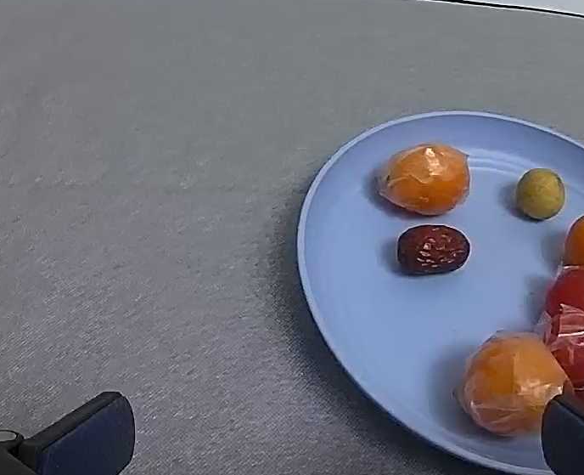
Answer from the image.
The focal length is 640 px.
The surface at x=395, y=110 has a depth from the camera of 362 millimeters.
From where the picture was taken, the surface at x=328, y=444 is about 227 millimeters away.
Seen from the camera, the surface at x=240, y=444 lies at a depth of 225 millimeters.
